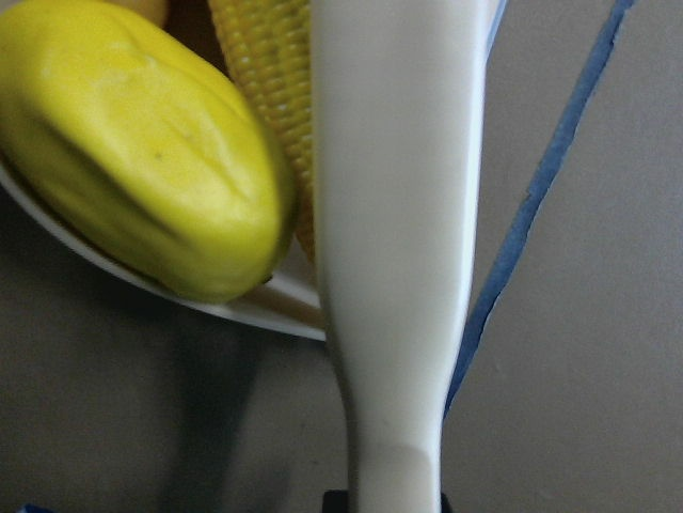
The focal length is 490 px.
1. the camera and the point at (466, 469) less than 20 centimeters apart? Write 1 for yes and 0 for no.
0
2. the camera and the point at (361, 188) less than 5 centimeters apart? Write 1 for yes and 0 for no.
0
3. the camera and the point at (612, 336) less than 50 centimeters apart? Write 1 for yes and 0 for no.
1
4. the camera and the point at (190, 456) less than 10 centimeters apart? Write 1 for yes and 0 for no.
0
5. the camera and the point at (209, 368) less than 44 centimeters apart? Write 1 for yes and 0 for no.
1
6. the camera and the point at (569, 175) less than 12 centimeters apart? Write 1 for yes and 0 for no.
0
